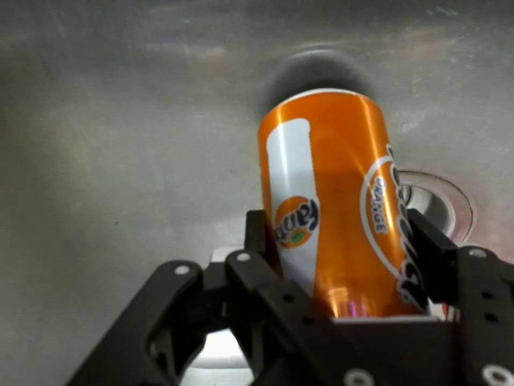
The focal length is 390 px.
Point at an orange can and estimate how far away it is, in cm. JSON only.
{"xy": [343, 161], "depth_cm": 14.2}
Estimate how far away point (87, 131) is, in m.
0.178
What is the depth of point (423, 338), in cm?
8.9
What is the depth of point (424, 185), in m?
0.223
